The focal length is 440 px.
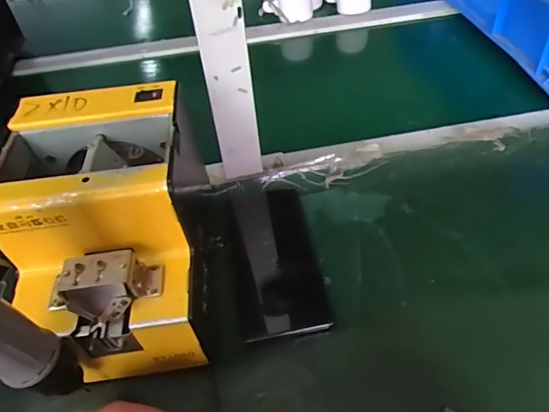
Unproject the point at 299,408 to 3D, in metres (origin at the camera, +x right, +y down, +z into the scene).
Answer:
(0.019, 0.150, 0.321)

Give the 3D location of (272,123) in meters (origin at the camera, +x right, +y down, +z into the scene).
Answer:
(-0.004, -0.168, 0.885)

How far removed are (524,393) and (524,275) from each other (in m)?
0.109

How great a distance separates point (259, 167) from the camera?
468 mm

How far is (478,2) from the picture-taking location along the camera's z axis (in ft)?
2.187

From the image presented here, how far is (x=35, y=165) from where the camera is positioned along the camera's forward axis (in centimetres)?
35.0

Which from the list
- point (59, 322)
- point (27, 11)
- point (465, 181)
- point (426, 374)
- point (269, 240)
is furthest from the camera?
point (27, 11)

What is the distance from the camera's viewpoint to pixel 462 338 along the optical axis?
34.3 cm

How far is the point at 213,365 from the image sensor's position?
33.9 cm

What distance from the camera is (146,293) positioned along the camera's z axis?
0.972 ft

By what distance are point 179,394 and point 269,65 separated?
2.024 feet

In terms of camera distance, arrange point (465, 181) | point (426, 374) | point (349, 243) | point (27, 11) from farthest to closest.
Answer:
point (27, 11) > point (465, 181) > point (349, 243) > point (426, 374)

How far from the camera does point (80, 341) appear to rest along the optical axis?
29.3 cm

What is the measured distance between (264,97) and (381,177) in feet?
1.444

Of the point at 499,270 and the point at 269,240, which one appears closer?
the point at 499,270

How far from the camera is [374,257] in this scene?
398 millimetres

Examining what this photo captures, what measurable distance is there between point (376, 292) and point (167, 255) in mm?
179

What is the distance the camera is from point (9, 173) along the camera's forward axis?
322 mm

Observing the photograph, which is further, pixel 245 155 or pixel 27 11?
pixel 27 11

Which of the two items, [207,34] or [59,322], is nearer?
[59,322]

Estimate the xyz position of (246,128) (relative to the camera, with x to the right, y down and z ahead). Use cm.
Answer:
(-2.7, -7.5, 42.5)

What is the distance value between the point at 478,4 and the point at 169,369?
2.233 feet

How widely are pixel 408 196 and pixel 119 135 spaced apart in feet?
0.916
